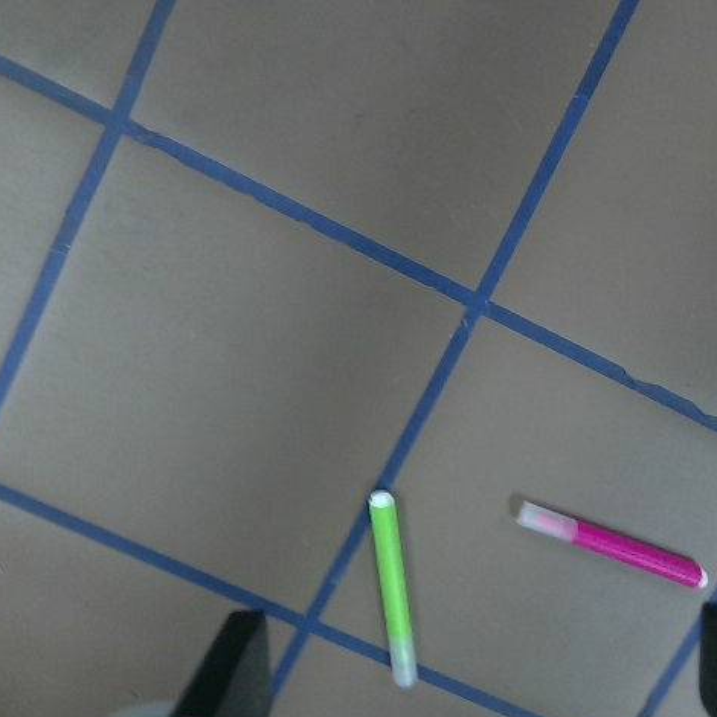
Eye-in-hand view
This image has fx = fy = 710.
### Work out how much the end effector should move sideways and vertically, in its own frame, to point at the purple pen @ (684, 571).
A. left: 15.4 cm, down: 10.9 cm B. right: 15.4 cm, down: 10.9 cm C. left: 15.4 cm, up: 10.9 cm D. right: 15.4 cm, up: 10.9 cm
B

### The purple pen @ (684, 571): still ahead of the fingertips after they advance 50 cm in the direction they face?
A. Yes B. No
B

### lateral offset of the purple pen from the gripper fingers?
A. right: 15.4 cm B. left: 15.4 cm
A

